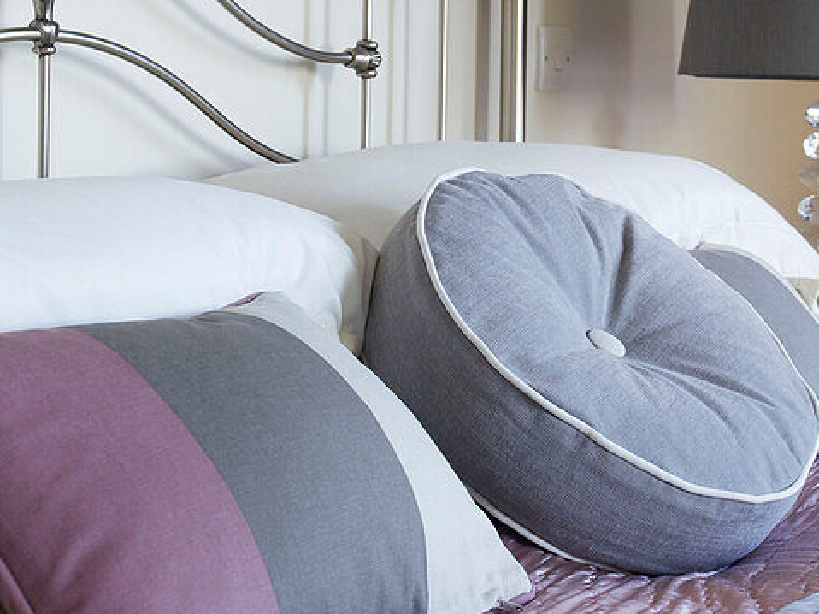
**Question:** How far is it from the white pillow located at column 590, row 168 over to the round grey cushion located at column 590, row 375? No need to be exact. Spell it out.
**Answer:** fifty-two centimetres

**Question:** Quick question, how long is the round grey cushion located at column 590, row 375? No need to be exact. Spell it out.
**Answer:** thirty-seven centimetres

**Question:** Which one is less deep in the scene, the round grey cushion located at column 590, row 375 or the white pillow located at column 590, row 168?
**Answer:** the round grey cushion

